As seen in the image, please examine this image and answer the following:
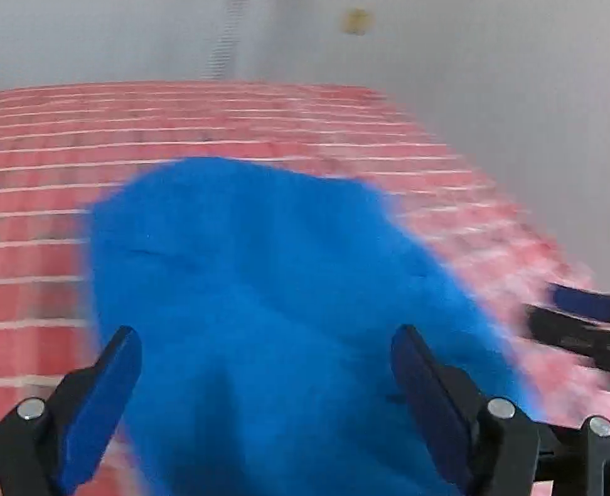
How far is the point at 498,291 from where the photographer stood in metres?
0.418

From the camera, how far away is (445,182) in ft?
2.043

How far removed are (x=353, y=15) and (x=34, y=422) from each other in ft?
4.617

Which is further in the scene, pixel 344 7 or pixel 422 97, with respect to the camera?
pixel 422 97

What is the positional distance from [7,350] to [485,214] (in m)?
0.628

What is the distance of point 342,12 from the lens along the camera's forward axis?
3.745 ft

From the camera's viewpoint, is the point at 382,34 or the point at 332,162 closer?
the point at 332,162

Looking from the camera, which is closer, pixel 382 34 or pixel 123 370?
pixel 123 370

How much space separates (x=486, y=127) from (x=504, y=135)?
93 mm

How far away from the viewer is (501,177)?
137.6 cm

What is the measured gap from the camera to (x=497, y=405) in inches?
2.93

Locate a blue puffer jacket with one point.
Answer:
[272, 324]

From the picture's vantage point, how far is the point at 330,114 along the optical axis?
747mm

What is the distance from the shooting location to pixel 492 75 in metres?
1.297

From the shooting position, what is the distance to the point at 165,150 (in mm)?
488

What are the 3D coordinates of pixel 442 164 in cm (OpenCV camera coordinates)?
(25.9, -15.3, 68.1)

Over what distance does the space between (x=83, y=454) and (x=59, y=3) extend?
3.978 ft

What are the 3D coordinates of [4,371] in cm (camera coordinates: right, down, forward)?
(-20.7, 9.0, 19.8)
